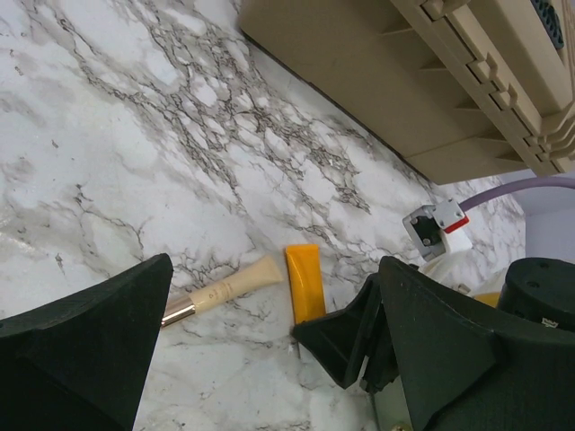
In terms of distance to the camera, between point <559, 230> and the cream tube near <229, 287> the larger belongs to point <559, 230>.
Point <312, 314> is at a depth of 35.7 cm.
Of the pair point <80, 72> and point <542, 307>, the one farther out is point <80, 72>.
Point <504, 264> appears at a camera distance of 74.6 cm.
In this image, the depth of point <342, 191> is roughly 44.3 cm.
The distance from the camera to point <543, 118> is 38.8 cm.
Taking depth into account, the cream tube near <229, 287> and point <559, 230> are 88.7 cm apart.
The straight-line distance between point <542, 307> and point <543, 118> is 29.5 cm.
